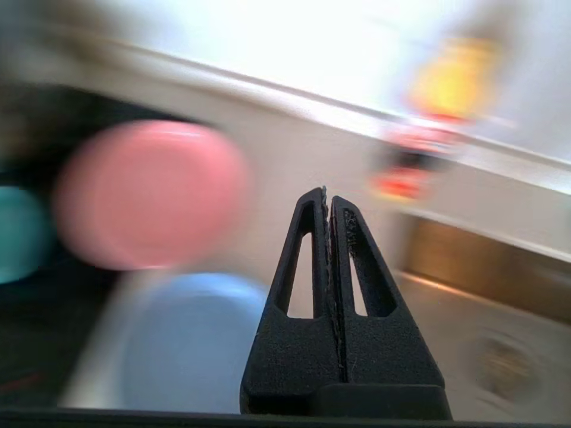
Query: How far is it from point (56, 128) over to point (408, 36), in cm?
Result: About 47.6 cm.
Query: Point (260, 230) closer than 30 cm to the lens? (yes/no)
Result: No.
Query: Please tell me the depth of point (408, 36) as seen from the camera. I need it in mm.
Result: About 394 mm.
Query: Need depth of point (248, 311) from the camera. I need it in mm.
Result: About 457 mm.
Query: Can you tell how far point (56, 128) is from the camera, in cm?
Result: About 54.4 cm.
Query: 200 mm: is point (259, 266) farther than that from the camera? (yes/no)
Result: Yes.
